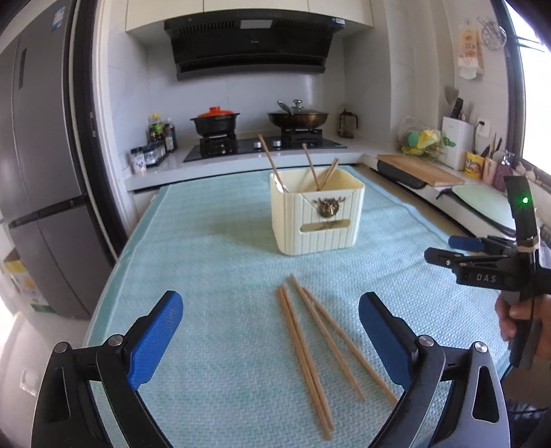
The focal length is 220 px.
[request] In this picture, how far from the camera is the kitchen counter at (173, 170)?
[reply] roughly 0.780 m
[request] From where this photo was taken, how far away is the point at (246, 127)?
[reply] roughly 1.296 m
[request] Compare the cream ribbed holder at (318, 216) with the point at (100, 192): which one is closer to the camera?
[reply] the cream ribbed holder at (318, 216)
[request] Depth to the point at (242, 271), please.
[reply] roughly 0.380 m
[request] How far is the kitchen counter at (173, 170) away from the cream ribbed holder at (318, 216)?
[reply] roughly 0.645 m
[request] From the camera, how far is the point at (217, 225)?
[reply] roughly 0.520 m
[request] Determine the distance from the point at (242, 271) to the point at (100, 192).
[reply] roughly 0.723 m
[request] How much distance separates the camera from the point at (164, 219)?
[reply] roughly 0.559 m
